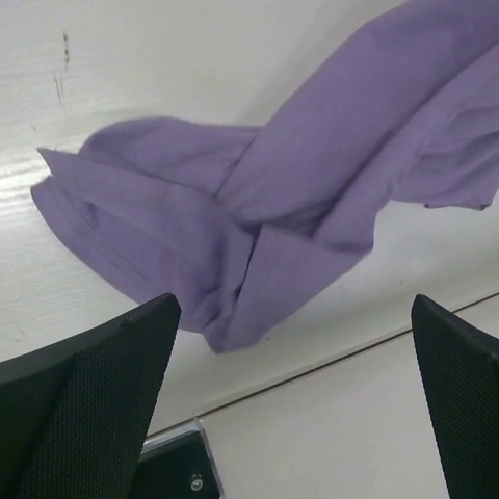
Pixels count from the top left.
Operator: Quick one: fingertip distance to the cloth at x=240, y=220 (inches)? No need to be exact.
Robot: roughly 8 in
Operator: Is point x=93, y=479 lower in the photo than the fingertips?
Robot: yes
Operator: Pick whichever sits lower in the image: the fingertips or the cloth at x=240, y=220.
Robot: the fingertips
